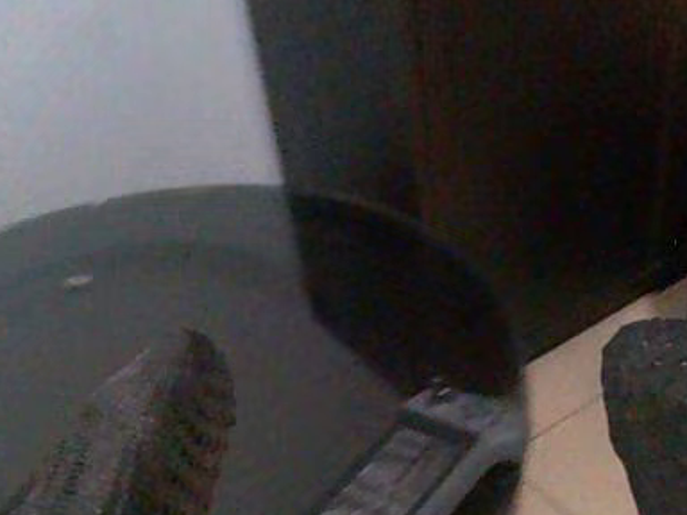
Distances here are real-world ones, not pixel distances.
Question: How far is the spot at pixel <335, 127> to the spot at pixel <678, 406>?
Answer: ~96.0cm

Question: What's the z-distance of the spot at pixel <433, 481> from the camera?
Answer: ~44.0cm

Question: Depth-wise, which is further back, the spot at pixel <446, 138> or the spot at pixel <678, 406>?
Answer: the spot at pixel <446, 138>

